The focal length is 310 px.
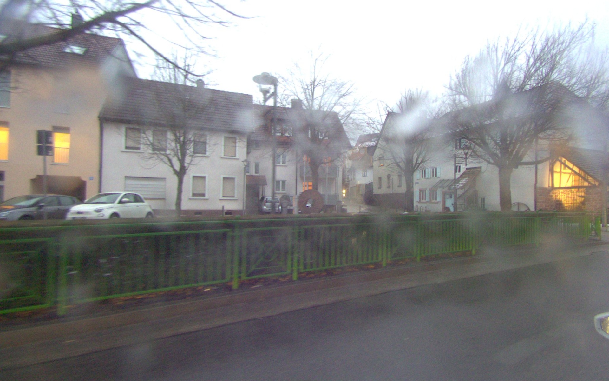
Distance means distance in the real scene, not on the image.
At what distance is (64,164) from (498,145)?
23.3 metres

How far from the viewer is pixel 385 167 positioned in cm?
4194

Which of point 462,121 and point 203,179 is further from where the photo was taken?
point 203,179

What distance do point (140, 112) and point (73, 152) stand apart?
9.49 m

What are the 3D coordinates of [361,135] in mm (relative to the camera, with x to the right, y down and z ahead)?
(3216, -3224, 18310)

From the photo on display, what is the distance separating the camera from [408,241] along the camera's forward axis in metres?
6.59

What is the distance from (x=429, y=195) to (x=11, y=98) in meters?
33.0

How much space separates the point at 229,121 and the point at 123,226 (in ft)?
67.1

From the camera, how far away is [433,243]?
705 cm

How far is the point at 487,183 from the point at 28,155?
32.1 m

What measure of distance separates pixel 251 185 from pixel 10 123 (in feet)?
58.7

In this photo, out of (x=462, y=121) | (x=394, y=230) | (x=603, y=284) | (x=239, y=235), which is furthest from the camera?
(x=603, y=284)

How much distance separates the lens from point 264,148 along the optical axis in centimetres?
3154

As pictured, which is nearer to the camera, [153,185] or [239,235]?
[239,235]

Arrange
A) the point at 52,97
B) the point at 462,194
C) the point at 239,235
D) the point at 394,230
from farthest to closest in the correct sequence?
the point at 462,194
the point at 52,97
the point at 394,230
the point at 239,235

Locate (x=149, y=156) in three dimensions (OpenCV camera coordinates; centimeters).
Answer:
(-1062, -237, 2107)

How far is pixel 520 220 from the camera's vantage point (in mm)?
8885

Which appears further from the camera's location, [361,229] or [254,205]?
[254,205]

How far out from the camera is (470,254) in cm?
747

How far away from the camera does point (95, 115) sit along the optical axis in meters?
19.7

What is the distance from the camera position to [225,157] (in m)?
23.0

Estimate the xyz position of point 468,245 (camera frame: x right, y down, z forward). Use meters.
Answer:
(3.95, 1.24, 7.65)

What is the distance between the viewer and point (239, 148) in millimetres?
23506
